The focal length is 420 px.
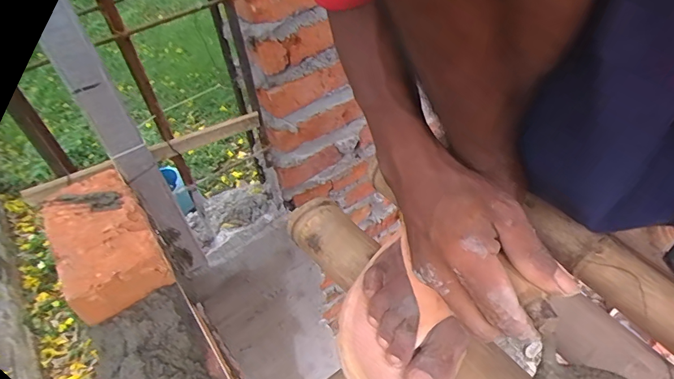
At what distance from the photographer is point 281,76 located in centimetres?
52.0

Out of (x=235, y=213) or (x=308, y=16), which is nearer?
(x=308, y=16)

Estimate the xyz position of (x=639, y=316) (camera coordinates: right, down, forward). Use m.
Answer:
(0.288, 0.121, 0.399)

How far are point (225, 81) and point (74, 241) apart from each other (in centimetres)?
254.1

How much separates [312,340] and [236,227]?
0.43 metres

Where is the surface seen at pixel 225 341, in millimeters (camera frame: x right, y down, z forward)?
(-196, 266, 734)

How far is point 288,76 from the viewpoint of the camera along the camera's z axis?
527 millimetres

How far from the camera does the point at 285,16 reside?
477 millimetres

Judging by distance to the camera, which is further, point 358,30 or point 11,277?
point 11,277

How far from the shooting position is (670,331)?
38.8 cm

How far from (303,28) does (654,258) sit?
0.46m

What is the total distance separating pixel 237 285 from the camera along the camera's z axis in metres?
0.66

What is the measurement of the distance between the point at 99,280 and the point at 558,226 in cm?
45.4

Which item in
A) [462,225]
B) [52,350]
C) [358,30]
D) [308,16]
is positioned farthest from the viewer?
[52,350]

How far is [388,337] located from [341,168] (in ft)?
1.23

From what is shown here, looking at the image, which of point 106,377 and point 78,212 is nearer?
point 106,377

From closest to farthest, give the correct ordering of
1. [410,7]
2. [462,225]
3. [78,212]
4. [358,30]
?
[410,7]
[462,225]
[358,30]
[78,212]

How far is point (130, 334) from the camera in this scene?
1.102ft

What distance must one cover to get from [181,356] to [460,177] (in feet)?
0.85

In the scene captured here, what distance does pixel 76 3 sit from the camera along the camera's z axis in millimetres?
391

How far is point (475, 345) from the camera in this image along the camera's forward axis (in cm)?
36.4

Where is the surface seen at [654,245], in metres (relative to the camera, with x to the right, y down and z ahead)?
(0.329, 0.058, 0.434)

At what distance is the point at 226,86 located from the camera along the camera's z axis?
9.128 ft
